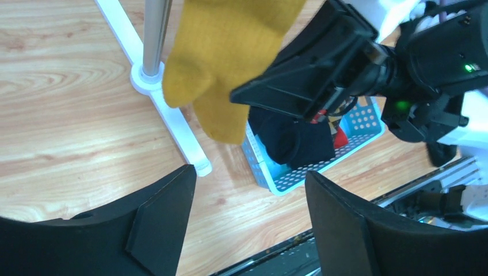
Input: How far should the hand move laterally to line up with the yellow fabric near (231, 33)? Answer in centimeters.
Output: left by 1.5 centimeters
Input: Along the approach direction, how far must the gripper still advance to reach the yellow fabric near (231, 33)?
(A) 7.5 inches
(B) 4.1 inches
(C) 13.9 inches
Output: (B) 4.1 inches
